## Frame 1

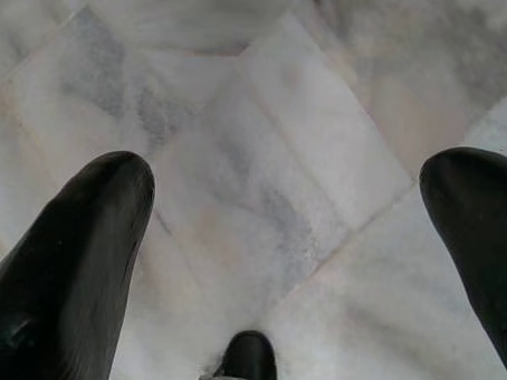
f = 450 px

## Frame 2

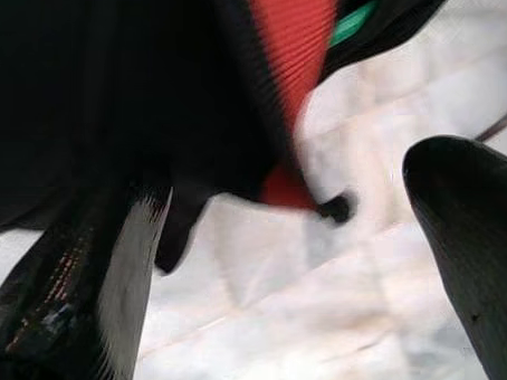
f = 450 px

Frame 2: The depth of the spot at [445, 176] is 9.0 cm.
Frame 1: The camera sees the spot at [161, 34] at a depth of 68.1 cm.
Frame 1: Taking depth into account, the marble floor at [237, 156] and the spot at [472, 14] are 40.2 cm apart.
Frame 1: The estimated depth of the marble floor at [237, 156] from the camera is 66.1 cm.
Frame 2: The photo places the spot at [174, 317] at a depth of 83.8 cm.
